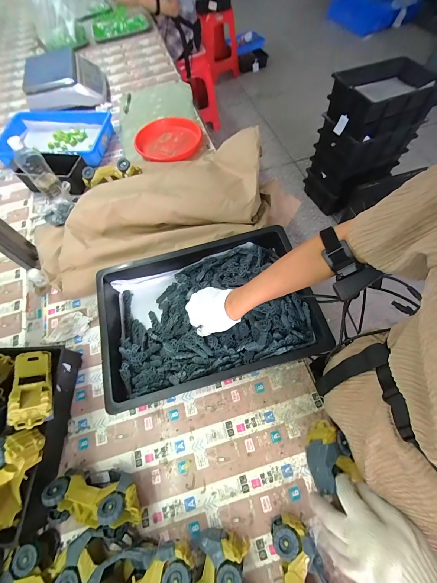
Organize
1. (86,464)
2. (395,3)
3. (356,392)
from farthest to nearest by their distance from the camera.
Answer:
(395,3), (86,464), (356,392)

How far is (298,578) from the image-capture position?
1.162 ft

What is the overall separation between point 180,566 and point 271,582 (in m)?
0.171

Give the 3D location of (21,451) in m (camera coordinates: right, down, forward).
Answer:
(-0.285, 0.232, 0.367)

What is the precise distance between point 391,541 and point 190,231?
647 millimetres

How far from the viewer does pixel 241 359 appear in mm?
484

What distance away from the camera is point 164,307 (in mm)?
606

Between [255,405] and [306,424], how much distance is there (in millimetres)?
107

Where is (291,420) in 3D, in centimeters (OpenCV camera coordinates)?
(15.0, 26.1, 49.4)

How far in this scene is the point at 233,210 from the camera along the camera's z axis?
62.3 centimetres

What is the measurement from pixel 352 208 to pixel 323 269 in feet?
3.680

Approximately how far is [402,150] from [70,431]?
5.485 ft

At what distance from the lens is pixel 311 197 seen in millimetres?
1503

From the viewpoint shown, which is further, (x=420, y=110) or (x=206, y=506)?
(x=420, y=110)

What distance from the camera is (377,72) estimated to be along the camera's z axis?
3.154 feet

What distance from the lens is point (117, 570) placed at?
0.376 metres

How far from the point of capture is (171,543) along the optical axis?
36.0cm

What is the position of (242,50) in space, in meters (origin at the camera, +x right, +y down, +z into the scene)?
(0.152, -1.501, 1.575)

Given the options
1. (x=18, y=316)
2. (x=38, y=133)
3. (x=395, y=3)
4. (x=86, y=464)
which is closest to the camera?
(x=86, y=464)

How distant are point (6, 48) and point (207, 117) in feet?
3.321

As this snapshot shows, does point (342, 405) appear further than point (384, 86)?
No

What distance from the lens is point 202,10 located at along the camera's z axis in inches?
49.60

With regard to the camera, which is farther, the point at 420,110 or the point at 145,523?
the point at 420,110
